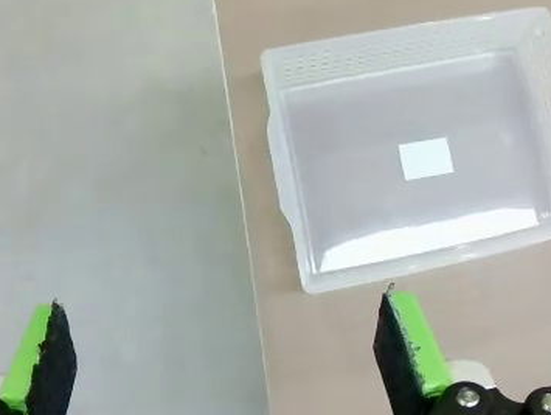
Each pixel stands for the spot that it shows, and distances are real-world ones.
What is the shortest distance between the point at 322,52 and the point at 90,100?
1.137 metres

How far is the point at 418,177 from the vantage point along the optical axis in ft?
1.772

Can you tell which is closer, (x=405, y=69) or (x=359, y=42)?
(x=359, y=42)

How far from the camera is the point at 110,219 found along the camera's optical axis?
4.723ft

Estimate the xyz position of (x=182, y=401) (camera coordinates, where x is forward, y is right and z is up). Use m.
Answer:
(1.382, -0.230, -0.504)

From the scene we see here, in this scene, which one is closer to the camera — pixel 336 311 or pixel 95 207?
pixel 336 311

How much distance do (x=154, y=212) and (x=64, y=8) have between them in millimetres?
676

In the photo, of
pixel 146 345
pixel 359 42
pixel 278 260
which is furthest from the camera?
pixel 146 345

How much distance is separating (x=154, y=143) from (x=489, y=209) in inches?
42.64

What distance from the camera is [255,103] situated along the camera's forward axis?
0.552 metres

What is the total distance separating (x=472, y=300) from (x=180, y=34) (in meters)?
1.212

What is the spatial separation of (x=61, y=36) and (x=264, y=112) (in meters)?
1.196

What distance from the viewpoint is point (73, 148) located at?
1461mm

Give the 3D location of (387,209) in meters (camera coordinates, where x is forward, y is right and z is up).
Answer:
(0.537, 0.108, -0.002)

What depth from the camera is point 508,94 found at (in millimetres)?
548

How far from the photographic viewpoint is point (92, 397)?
1.384 metres

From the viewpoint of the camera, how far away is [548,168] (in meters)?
0.538

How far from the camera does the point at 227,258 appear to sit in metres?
1.426

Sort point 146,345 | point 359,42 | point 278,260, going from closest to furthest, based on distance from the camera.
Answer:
1. point 359,42
2. point 278,260
3. point 146,345

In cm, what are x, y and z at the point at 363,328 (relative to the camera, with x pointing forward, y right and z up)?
(52.5, 8.5, -11.5)

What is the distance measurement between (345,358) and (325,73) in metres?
0.273

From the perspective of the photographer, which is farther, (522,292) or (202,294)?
(202,294)

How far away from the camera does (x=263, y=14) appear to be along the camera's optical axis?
562mm
